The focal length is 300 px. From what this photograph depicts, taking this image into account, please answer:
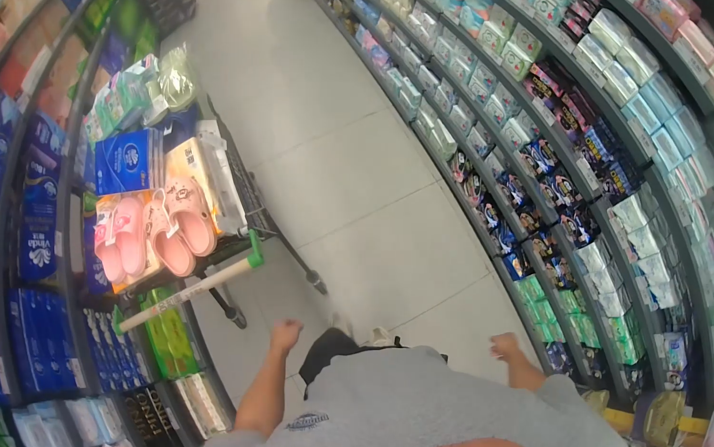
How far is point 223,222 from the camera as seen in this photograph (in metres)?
0.670

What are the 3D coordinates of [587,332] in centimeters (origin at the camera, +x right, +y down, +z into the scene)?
(91.7, 43.7, 85.4)

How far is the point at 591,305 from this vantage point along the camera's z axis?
31.62 inches

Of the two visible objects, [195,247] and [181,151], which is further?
[181,151]

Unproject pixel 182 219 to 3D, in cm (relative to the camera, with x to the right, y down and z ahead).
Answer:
(-42.4, -1.2, 62.4)

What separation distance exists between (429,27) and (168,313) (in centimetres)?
183.4

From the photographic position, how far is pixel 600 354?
82.7cm

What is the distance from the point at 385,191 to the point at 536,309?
1018 mm

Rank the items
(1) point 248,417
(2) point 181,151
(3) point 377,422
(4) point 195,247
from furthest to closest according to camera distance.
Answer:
(2) point 181,151, (4) point 195,247, (1) point 248,417, (3) point 377,422

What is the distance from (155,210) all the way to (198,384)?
1.077 meters

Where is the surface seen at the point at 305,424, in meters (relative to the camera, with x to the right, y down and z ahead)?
(-0.058, 0.205, 0.250)

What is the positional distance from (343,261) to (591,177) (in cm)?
122.9

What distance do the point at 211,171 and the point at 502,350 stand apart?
878 mm

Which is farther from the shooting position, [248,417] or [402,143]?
[402,143]

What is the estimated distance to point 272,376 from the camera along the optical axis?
46.1cm

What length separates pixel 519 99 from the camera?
0.810 meters

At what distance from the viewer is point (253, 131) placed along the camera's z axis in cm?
204.3

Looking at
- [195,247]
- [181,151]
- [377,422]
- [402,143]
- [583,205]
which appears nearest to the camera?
[377,422]

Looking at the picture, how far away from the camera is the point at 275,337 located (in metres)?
0.581

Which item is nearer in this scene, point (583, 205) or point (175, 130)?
point (175, 130)

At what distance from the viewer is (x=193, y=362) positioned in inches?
48.20

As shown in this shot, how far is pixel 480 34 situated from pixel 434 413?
42.37 inches

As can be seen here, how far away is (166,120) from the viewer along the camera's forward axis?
27.06 inches
